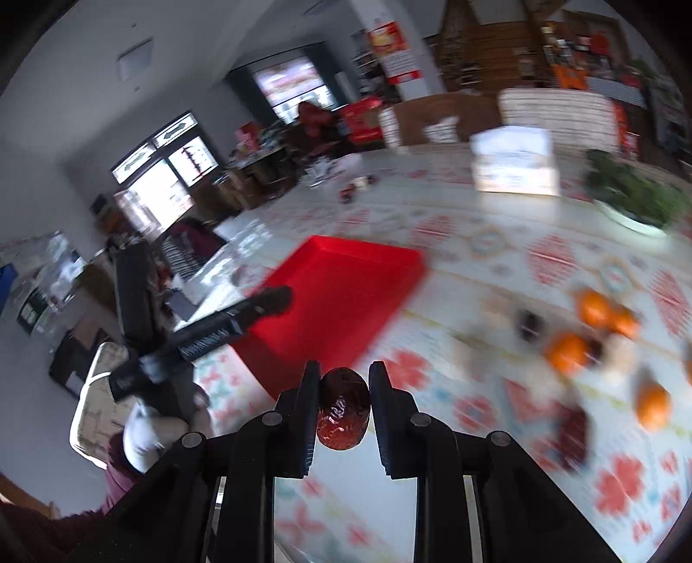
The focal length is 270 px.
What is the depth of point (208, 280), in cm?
67.5
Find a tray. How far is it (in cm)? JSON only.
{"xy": [349, 286], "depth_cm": 36.7}
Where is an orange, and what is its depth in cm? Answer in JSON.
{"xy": [565, 352], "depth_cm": 14.7}
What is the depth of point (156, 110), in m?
3.19
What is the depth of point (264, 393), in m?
0.30
